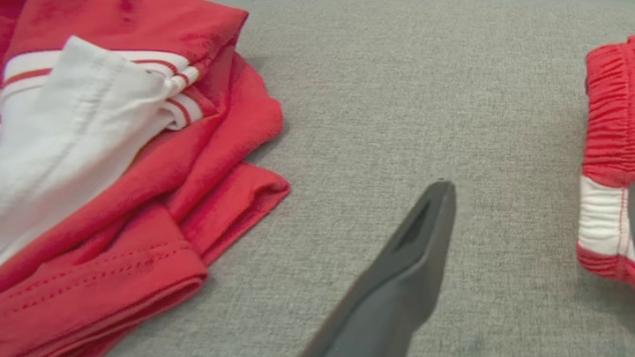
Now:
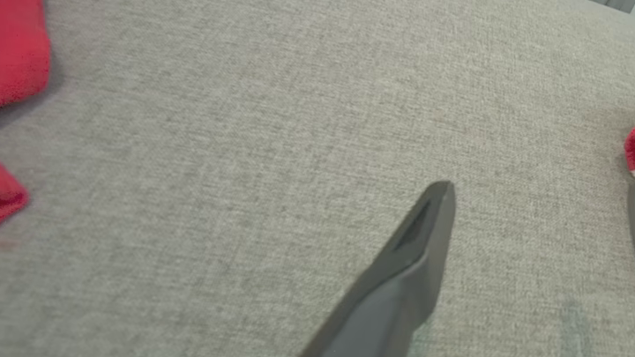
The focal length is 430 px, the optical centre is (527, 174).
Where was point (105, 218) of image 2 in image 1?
[334, 193]
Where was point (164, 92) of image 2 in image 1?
[347, 123]
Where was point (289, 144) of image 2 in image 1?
[427, 139]
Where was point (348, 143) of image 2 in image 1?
[463, 133]
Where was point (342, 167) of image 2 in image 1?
[462, 148]
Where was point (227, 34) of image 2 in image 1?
[374, 83]
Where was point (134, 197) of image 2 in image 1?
[346, 181]
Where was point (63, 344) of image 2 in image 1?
[327, 256]
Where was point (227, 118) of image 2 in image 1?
[386, 131]
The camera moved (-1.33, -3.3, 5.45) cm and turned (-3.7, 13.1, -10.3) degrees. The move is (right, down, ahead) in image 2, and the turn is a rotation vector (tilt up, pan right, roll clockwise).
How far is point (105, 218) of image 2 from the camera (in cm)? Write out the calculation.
In image 1: (334, 193)
Lens distortion: too large to triangulate
Depth by eye ≈ 10.6 cm
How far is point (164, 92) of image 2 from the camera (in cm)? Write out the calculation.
In image 1: (347, 123)
Lens distortion: too large to triangulate
Depth by eye ≈ 13.5 cm
